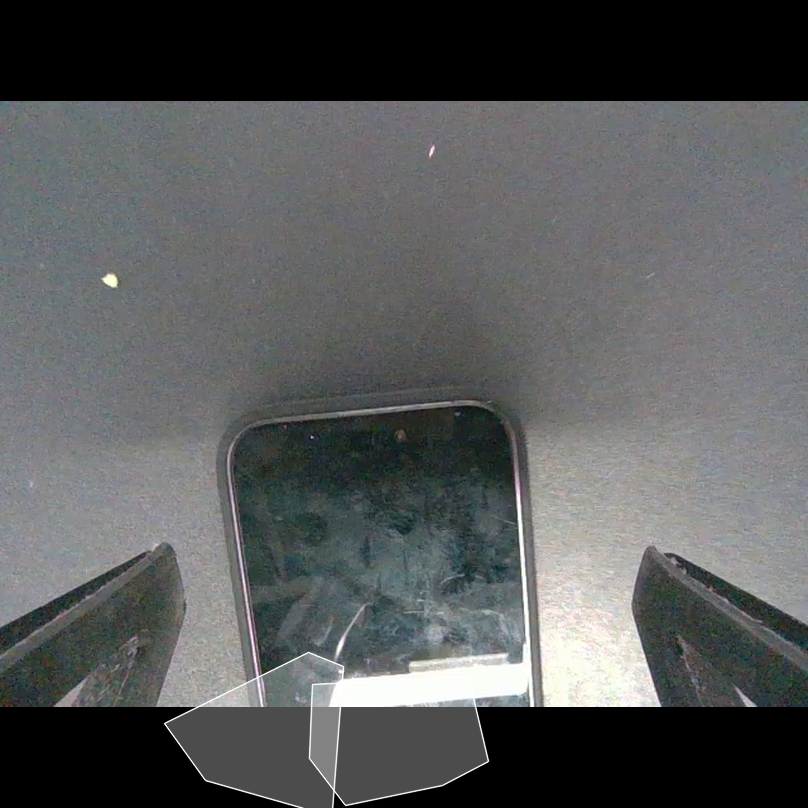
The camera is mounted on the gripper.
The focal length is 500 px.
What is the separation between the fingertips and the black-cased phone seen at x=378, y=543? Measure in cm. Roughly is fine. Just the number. 4
